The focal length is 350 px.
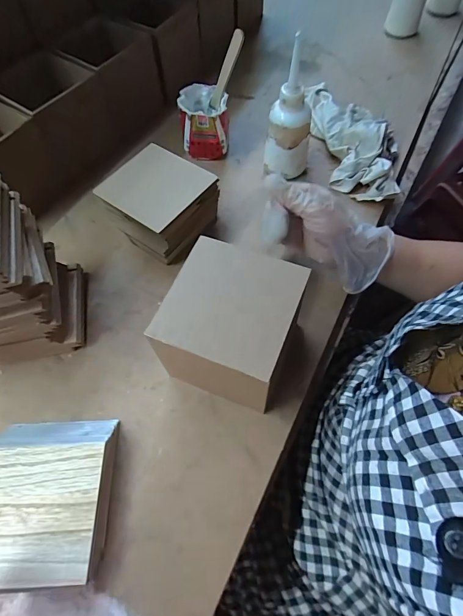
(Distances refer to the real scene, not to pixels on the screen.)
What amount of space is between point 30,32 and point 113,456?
556 mm

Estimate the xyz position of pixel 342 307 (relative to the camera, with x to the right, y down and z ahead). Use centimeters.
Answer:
(13.1, 0.0, 41.6)

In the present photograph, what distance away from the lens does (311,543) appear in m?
0.366

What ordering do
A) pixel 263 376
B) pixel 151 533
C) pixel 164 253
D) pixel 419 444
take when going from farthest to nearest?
pixel 164 253
pixel 151 533
pixel 263 376
pixel 419 444

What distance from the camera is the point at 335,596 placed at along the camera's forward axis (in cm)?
33.7

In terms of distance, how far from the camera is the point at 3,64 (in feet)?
1.574

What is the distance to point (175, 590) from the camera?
0.940 feet

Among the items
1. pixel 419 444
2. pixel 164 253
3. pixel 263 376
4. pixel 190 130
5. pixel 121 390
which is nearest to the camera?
pixel 419 444

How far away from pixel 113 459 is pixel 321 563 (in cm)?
23.3

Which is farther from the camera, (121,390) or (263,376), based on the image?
(121,390)

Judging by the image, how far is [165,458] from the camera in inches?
13.35

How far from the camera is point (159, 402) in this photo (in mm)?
368

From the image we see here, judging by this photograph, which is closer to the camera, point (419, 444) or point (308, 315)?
point (419, 444)

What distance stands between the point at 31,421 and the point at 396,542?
1.115 feet

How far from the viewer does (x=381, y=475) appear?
23.6cm

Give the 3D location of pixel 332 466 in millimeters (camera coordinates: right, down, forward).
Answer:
(105, 164, 366)

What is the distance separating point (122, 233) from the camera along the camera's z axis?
46.8 cm

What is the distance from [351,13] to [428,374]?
944 millimetres

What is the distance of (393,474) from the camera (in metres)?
0.228

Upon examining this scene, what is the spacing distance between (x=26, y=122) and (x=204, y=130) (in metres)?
0.224

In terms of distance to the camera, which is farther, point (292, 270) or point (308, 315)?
point (308, 315)

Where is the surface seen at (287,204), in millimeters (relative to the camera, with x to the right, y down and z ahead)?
(58, -107, 365)

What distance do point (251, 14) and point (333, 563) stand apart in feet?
3.413
